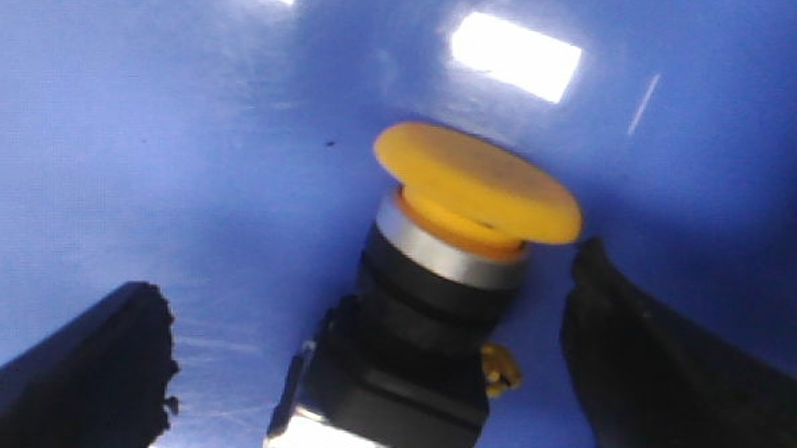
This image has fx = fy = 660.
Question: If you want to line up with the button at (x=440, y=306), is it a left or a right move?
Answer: Hmm, right.

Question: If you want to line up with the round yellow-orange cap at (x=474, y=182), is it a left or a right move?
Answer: Hmm, right.

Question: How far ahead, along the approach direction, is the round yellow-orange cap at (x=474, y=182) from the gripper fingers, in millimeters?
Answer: Close to 8 millimeters.

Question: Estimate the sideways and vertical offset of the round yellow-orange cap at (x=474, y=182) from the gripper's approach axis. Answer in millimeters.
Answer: Go 19 millimeters to the right and 30 millimeters up.

